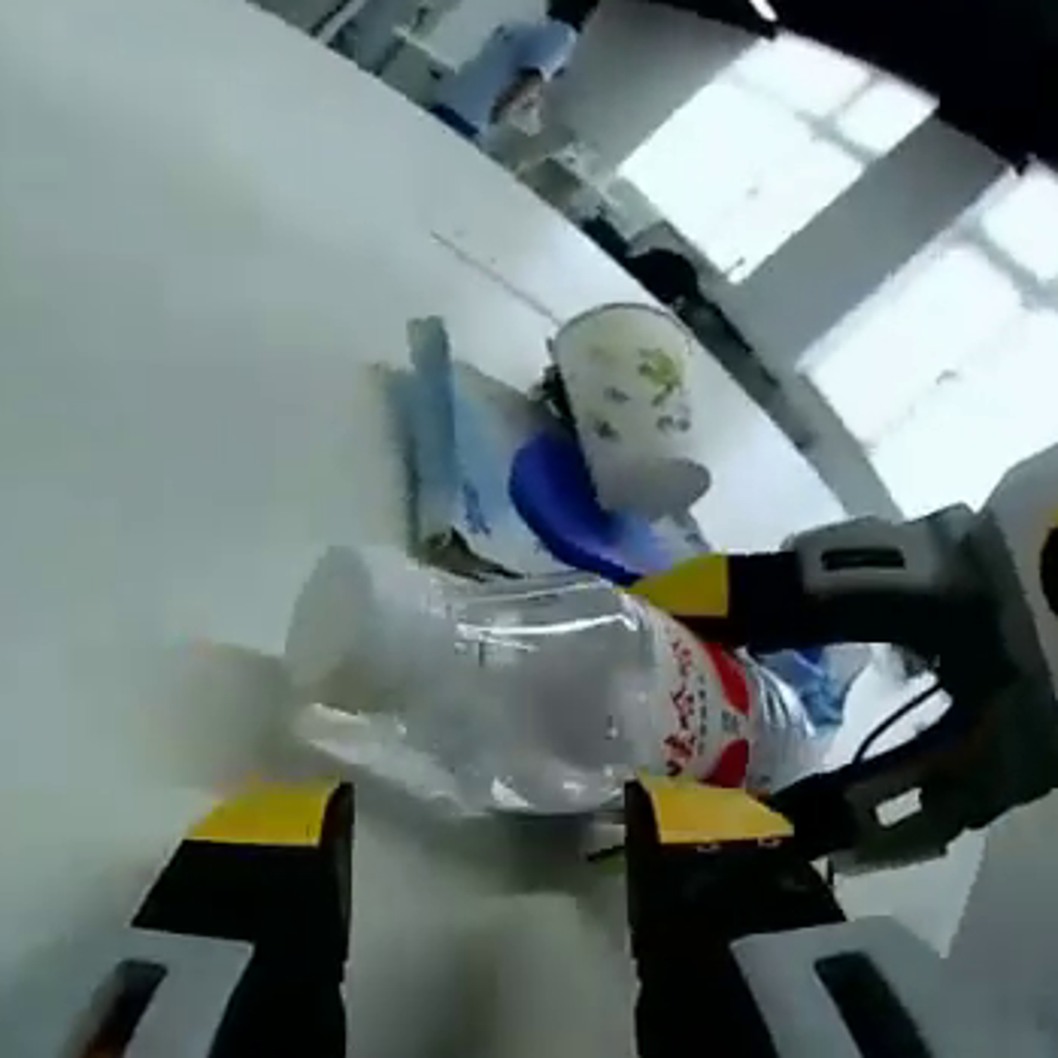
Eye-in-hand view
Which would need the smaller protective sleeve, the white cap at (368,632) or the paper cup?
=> the white cap
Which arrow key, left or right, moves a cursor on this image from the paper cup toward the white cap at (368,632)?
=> left
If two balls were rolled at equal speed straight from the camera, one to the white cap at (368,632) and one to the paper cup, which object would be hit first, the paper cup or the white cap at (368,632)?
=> the white cap
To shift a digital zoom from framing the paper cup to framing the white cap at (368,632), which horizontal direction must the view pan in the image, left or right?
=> left
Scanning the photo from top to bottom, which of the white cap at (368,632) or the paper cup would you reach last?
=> the white cap
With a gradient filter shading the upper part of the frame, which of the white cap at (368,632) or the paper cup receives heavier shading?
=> the paper cup
